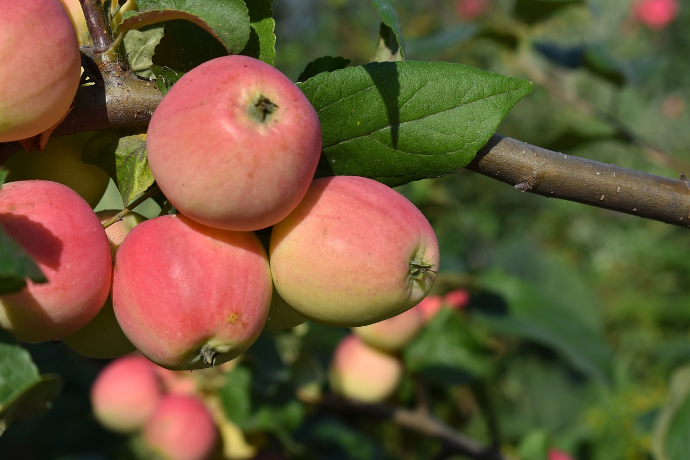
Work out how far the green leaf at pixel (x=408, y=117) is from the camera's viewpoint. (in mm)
Approx. 307 mm.

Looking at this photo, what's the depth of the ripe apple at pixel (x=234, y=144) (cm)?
Approx. 26.8 cm.

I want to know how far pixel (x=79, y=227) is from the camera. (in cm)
Approx. 28.2 cm.

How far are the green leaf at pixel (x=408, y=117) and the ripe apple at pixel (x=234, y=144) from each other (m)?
Approx. 0.068 m.

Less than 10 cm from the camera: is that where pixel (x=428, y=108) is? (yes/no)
No.

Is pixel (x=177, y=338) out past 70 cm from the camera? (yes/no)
No.

